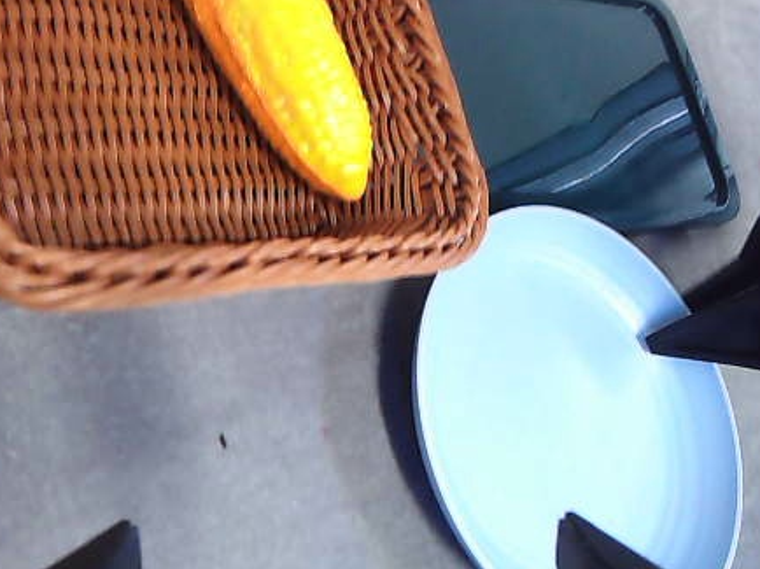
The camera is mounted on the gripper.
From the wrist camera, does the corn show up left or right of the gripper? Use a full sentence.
The side of the gripper that the corn is on is the left.
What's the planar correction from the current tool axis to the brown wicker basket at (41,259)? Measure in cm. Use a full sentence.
The in-plane displacement between the gripper axis and the brown wicker basket amounts to 8.2 cm left and 2.0 cm up.
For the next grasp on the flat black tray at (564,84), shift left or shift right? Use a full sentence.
Horizontally, the flat black tray is offset from the gripper to the right.
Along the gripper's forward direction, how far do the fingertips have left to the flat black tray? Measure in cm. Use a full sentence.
The axial distance from the jaws to the flat black tray is 38.3 cm.
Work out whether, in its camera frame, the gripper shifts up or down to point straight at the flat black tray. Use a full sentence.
To point straight at the flat black tray, the robot's hand shifts in its camera picture up.
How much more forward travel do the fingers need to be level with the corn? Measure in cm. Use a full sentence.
Depth-wise, along the approach, the corn lies in front of the fingers by 20.9 cm.
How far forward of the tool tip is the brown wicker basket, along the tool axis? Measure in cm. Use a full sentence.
For the fingertips to be even with the brown wicker basket, the arm must advance 9.8 cm.
